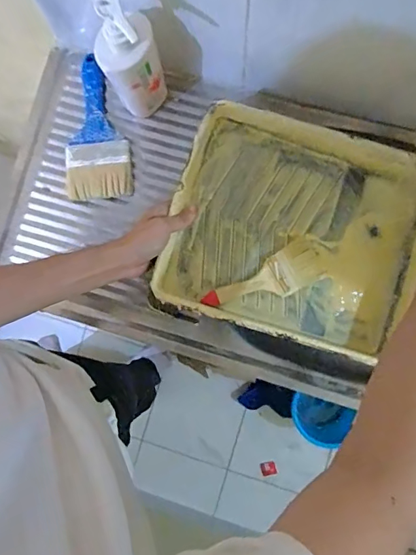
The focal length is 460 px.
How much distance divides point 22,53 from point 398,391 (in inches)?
31.01

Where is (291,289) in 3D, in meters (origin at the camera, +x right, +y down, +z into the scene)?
(0.112, 0.017, 0.618)

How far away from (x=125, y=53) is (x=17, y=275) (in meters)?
0.292

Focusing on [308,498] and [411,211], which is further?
[411,211]

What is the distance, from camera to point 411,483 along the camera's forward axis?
31.2 centimetres

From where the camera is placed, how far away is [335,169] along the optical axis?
0.657m

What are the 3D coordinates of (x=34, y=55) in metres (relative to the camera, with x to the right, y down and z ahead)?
(-0.297, -0.378, 0.786)

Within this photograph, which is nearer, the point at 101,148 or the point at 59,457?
the point at 59,457

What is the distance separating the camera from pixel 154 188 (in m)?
0.700

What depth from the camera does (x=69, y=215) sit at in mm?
700

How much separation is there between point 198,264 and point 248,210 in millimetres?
103

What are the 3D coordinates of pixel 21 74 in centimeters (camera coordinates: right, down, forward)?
(-36.0, -39.0, 88.4)

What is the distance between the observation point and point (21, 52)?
78.3 centimetres

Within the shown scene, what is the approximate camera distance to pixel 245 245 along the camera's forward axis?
631 mm

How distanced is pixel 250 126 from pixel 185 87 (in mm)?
128

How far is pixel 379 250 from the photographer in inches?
26.31

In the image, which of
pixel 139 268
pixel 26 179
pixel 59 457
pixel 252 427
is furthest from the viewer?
pixel 252 427

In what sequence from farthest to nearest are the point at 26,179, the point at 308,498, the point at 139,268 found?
1. the point at 26,179
2. the point at 139,268
3. the point at 308,498

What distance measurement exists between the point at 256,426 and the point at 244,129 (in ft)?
3.412

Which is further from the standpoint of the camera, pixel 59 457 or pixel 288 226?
pixel 288 226

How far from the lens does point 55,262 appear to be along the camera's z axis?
53.3 cm

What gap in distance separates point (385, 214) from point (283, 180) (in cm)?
15.6

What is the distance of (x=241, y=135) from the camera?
64.5 cm
